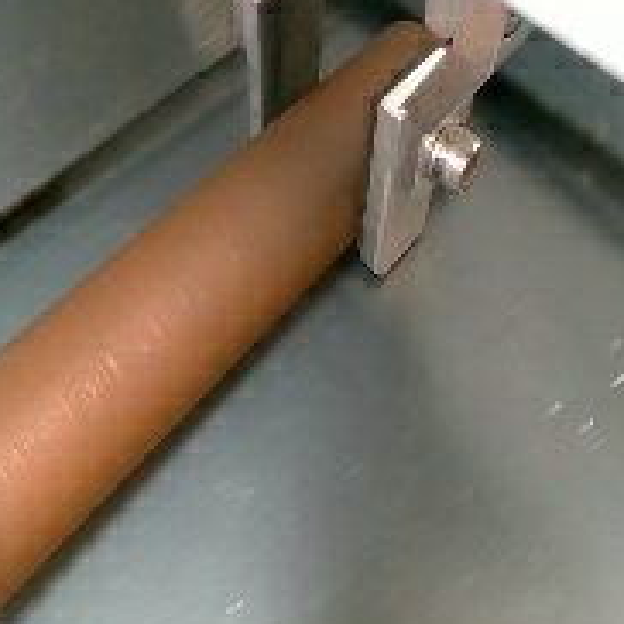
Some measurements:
point 29,197 z-depth: 148 mm
estimated depth of point 375,519: 113 mm
point 310,385 depth (from camera): 128 mm
depth of point 156,46: 160 mm
lens-to-point 142,70 distance: 159 mm
point 241,382 depth estimate: 128 mm
